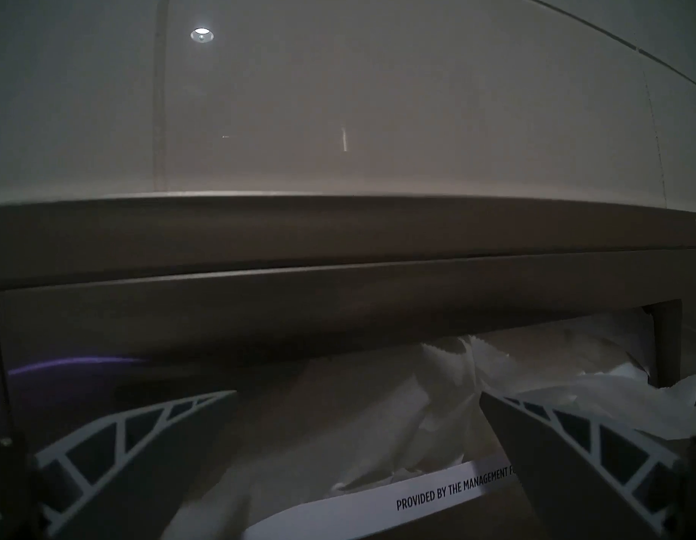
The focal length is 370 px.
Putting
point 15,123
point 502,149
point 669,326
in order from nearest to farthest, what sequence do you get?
point 15,123 → point 502,149 → point 669,326

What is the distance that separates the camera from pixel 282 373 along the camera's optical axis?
14.6 centimetres

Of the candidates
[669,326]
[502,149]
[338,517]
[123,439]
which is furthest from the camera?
[669,326]

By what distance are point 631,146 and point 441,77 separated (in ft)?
0.478

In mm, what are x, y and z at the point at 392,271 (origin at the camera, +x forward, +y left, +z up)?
(142, -17, -1)

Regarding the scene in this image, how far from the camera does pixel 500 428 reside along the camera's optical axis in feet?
0.318

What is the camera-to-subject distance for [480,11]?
6.82 inches

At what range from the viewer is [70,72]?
0.112 metres

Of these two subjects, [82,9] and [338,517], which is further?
[338,517]

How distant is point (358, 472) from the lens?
0.153 meters

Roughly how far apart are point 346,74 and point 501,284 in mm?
110

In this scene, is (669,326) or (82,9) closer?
(82,9)

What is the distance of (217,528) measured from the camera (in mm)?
135

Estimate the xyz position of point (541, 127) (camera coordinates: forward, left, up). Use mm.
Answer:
(182, -100, 74)

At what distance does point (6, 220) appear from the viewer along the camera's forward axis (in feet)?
0.325

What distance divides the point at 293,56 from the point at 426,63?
6.0cm

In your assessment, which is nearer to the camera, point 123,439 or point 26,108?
point 123,439

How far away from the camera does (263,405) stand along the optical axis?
0.473 feet

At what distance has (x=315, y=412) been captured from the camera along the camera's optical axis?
0.149m

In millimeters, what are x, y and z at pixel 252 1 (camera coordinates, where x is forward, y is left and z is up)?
(135, 37, 105)

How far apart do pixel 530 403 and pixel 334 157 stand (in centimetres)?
10.8

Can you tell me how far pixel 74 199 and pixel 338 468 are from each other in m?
0.145

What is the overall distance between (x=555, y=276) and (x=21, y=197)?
218 mm
